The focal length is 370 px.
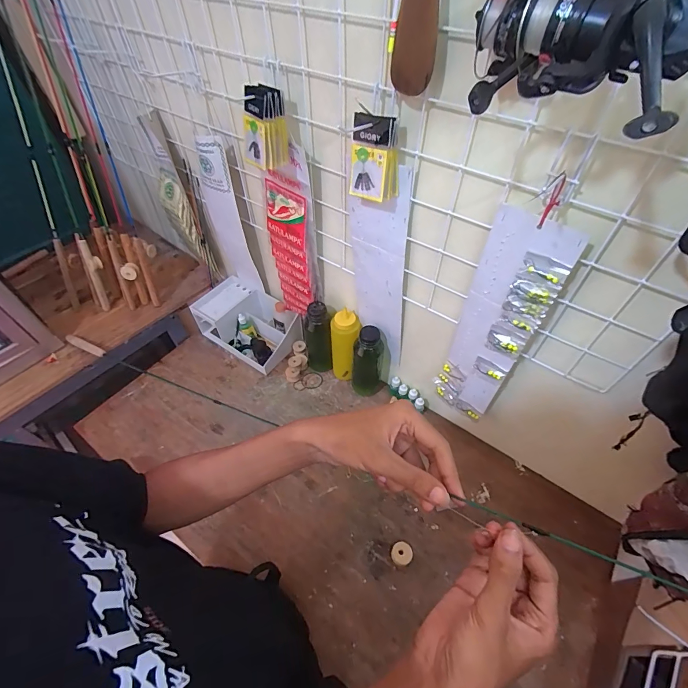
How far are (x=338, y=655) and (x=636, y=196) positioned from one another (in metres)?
0.703

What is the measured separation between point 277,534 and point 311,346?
14.62 inches

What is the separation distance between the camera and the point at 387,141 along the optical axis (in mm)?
446

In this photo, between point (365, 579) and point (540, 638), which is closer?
point (540, 638)

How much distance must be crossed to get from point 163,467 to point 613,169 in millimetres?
545

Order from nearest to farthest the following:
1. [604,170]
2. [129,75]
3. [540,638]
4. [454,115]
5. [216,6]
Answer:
[540,638]
[604,170]
[454,115]
[216,6]
[129,75]

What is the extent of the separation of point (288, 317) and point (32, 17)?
0.725m

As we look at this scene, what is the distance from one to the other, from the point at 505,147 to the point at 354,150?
0.176m

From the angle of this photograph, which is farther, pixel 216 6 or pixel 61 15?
pixel 61 15

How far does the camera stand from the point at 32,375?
2.490ft

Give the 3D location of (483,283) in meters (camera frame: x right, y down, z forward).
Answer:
(0.189, -0.082, 0.497)

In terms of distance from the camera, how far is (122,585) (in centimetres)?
26.6

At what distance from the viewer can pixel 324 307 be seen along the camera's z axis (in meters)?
0.746

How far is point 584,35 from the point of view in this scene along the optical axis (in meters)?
0.221

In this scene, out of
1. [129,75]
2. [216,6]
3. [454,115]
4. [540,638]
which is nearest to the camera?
[540,638]

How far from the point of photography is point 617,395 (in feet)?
1.604

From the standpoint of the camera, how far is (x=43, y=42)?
0.714 m

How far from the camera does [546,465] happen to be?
0.683m

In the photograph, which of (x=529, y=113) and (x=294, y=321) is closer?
(x=529, y=113)

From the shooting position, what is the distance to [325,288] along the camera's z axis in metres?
0.746

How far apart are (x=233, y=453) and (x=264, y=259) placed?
1.989 feet

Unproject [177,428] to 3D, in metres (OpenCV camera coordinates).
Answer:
(-0.356, 0.179, 0.781)

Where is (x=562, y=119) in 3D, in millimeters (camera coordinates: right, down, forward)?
(207, -213, 348)
